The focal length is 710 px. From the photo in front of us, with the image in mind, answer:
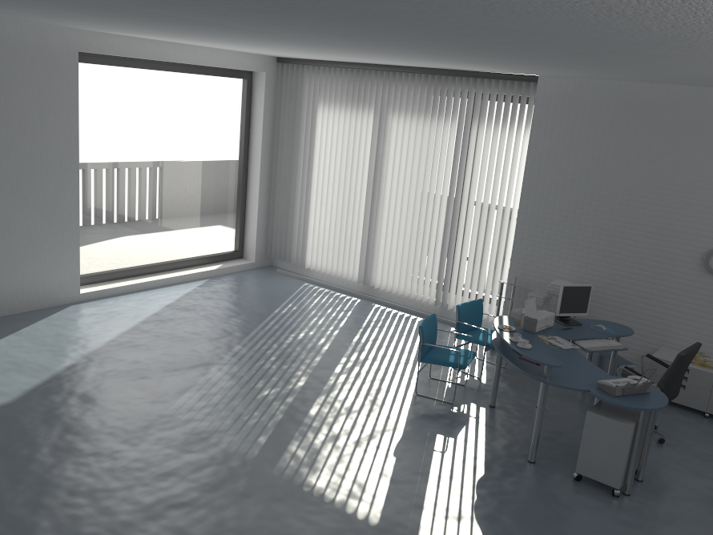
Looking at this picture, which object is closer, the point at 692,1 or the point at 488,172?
the point at 692,1

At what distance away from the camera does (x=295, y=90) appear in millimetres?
10483

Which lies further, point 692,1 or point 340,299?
point 340,299

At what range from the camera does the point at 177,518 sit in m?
4.68

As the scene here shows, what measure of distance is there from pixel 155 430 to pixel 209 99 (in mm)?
5731

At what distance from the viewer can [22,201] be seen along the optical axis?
7.96 m

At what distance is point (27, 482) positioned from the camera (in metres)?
4.93

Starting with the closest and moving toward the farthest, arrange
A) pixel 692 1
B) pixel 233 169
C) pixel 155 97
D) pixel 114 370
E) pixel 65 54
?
pixel 692 1 → pixel 114 370 → pixel 65 54 → pixel 155 97 → pixel 233 169

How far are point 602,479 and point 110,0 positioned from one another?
481 centimetres

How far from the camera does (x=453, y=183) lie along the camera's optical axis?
913 centimetres

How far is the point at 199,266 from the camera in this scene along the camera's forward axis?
416 inches

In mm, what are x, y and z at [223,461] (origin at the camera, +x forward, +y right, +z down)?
(5428, -1015, 1489)

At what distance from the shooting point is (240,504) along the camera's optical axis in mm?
4901

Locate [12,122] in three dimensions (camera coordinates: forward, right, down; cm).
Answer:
(768, -369, -156)

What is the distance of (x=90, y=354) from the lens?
23.7 ft

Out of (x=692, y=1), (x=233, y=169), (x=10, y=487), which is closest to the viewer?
(x=692, y=1)

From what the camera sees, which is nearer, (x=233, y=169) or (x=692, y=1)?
(x=692, y=1)

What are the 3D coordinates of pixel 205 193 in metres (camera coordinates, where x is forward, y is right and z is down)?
(10.47, -2.22, -1.09)

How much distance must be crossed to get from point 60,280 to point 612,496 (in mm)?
6531

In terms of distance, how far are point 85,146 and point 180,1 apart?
5.53 metres

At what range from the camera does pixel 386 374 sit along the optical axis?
7425mm

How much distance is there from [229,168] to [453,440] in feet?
20.2

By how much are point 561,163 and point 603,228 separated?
2.90ft
